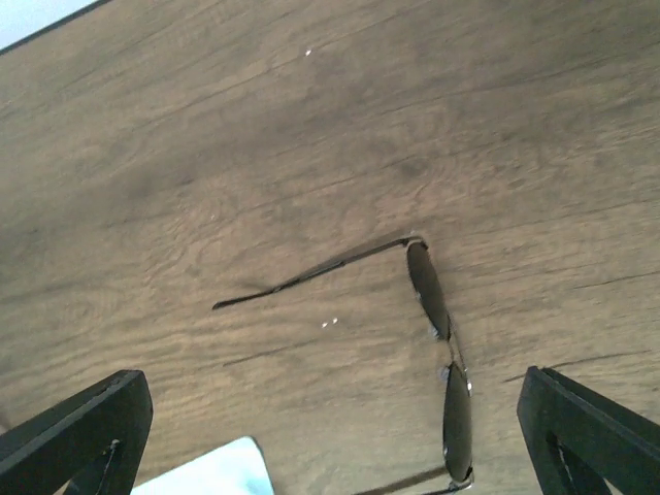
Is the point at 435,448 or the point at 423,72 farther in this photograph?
the point at 423,72

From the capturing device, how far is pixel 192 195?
13.41 inches

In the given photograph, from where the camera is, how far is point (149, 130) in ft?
1.221

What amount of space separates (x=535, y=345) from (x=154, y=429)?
0.901 feet

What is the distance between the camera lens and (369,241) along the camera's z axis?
28.8 centimetres

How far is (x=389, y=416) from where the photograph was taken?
25.7 centimetres

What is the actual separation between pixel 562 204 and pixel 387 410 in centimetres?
17.4

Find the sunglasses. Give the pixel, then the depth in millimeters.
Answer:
[433,304], 228 millimeters

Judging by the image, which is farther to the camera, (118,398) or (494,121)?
(494,121)

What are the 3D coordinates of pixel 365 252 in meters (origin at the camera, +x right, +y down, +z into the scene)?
(0.027, 0.003, 0.287)

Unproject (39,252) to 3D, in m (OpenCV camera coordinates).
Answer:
(-0.271, 0.004, 0.375)

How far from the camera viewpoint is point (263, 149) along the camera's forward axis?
0.331 meters

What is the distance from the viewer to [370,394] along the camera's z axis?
0.864 ft

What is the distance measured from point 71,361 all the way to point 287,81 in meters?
0.298

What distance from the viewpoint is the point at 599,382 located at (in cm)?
23.0

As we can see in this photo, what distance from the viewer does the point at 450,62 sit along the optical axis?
0.303 m

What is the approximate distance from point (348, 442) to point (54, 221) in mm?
335

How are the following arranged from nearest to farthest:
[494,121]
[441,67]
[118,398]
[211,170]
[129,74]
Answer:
[118,398], [494,121], [441,67], [211,170], [129,74]
